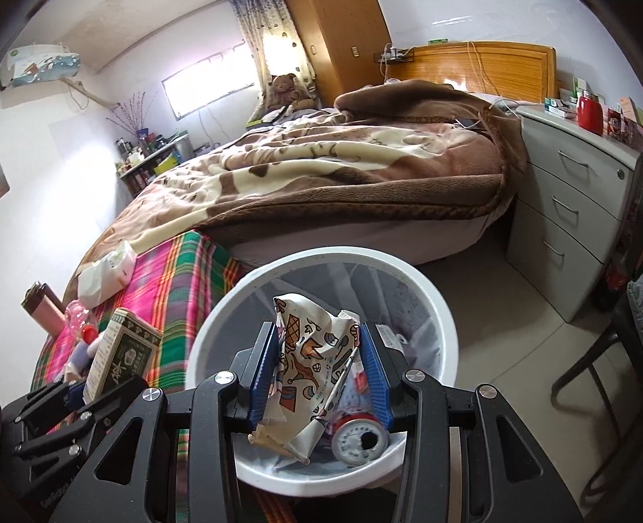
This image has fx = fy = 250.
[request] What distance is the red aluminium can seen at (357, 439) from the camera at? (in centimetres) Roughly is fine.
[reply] 17
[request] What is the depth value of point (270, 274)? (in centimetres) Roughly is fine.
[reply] 28
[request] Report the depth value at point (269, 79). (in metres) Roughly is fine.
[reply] 1.93
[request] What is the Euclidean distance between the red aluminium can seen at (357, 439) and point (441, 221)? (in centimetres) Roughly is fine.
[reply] 47
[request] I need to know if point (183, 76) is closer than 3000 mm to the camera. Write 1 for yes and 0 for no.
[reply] 1
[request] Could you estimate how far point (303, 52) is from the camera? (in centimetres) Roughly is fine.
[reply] 180
